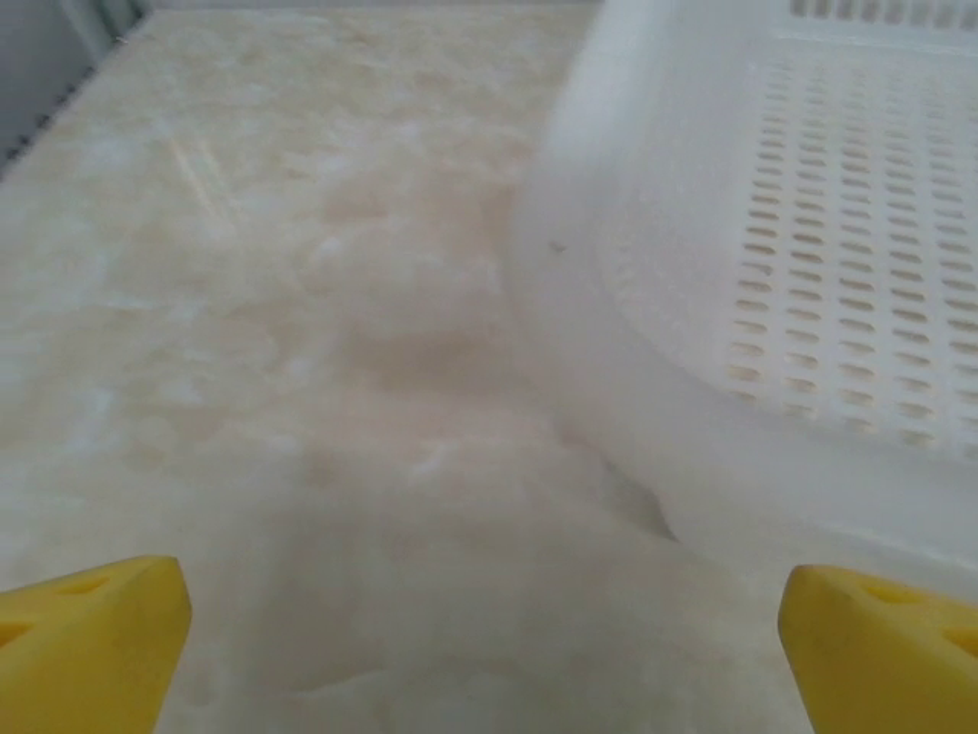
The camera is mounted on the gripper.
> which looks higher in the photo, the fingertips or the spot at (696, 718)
the fingertips
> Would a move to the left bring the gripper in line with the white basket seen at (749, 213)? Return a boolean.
false
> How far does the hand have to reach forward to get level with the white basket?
16.2 centimeters
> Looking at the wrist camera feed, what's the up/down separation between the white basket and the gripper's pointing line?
2.6 centimeters up
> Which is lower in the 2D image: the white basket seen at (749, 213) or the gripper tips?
the gripper tips
